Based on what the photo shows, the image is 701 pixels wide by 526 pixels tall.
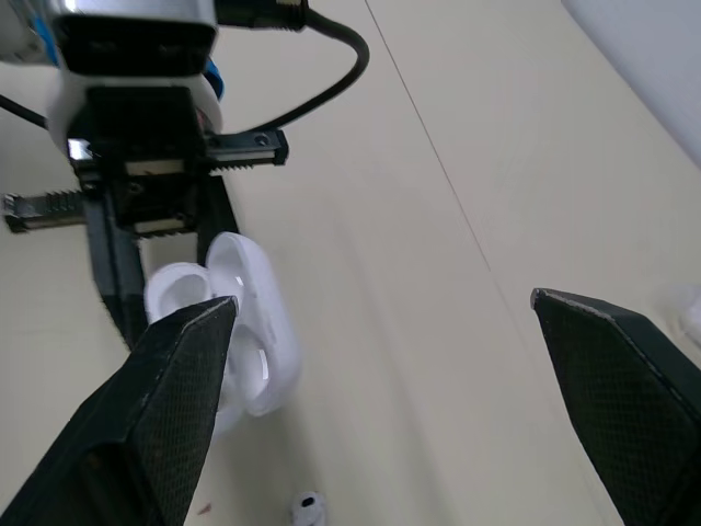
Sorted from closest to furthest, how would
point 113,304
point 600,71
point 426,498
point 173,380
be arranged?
1. point 173,380
2. point 113,304
3. point 426,498
4. point 600,71

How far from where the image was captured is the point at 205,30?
0.380 ft

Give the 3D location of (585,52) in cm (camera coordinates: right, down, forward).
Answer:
(31.2, -28.7, 56.6)

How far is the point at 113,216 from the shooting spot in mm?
142

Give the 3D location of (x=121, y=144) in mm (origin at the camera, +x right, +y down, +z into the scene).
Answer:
(-73, -38, 133)

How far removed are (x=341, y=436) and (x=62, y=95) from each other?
0.683ft

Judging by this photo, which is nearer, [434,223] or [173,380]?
[173,380]

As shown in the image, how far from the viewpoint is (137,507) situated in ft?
0.197

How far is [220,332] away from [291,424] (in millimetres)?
168

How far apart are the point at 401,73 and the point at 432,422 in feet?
1.107

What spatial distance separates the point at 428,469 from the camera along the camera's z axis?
0.824 feet

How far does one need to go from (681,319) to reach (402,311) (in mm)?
249

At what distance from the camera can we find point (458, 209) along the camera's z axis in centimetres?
37.1

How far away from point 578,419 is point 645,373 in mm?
24

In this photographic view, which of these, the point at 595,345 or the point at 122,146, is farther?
the point at 122,146

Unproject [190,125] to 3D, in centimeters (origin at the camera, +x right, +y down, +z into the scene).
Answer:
(-5.5, -4.7, 14.3)

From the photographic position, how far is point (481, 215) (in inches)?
14.44

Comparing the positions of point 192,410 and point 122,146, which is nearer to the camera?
point 192,410

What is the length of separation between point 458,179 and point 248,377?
314mm

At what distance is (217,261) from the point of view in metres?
0.138

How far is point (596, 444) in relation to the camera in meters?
0.077

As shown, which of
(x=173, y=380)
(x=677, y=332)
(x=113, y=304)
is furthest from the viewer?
(x=677, y=332)

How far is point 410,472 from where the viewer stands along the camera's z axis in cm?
24.7
